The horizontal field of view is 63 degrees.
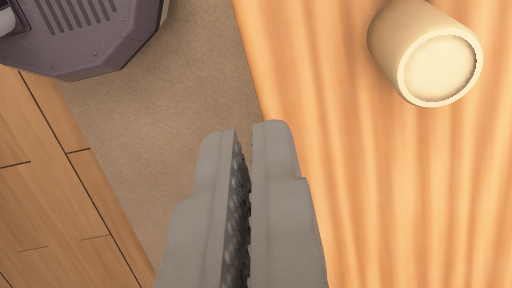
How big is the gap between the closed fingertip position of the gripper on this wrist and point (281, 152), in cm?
4.1

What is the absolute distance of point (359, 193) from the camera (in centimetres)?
55.1

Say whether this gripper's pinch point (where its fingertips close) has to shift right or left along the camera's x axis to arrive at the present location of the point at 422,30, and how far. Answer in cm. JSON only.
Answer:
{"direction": "right", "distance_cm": 13.6}

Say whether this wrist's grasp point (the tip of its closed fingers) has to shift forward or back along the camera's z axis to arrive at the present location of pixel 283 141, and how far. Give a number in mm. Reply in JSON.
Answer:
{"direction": "back", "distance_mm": 35}

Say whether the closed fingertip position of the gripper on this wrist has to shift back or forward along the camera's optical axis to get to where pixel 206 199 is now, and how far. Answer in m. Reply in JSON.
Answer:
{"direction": "back", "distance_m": 0.050}

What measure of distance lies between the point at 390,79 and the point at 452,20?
0.221 ft

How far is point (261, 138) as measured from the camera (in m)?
0.116

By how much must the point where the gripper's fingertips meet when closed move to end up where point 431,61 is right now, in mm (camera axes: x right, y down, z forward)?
(149, -64, 208)

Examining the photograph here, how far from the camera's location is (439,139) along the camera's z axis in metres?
0.509

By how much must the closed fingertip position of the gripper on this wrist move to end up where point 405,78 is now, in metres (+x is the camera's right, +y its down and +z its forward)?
(0.130, -0.051, 0.216)

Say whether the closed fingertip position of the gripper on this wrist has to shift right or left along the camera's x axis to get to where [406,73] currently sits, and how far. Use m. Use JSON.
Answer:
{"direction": "right", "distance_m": 0.130}

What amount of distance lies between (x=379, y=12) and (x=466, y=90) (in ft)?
0.400

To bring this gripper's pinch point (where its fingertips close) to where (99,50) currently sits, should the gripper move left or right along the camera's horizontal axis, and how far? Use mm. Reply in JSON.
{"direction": "left", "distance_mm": 356}

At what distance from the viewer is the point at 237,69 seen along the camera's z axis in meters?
1.220

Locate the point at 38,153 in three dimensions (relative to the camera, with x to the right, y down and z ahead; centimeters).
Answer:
(-72.5, 3.2, 139.8)

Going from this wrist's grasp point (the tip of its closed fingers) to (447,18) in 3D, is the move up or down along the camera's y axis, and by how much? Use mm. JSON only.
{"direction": "up", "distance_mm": 100}

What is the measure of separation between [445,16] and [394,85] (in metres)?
0.071

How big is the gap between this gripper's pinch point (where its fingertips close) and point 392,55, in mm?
255

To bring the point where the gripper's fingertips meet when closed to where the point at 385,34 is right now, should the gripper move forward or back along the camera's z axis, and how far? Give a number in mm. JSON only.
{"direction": "forward", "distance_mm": 242}

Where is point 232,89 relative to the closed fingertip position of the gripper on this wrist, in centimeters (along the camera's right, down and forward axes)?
(-6.9, -15.7, 110.6)
